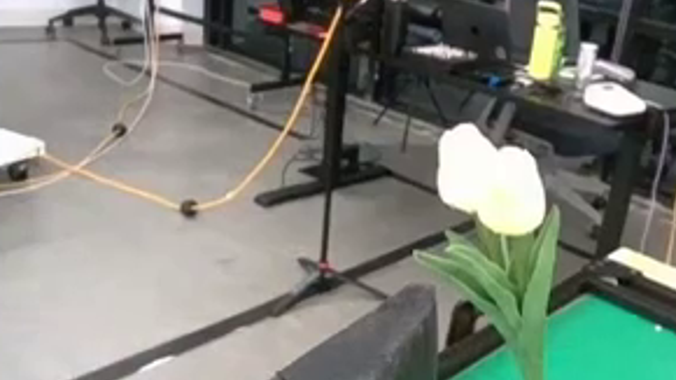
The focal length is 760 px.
The picture puts the spot at (285, 96) at a depth of 15.7 feet.
The spot at (371, 332) lies at a distance from the spot at (285, 96) of about 15.6 feet.
The spot at (71, 101) has a depth from the camera of 14.5 feet.
The actual distance between the spot at (71, 101) and the spot at (87, 245) is close to 5.7 feet.
The spot at (150, 245) and the spot at (75, 54) are 9.1 feet apart.
The camera is separated from the spot at (75, 54) by 17.4 feet.
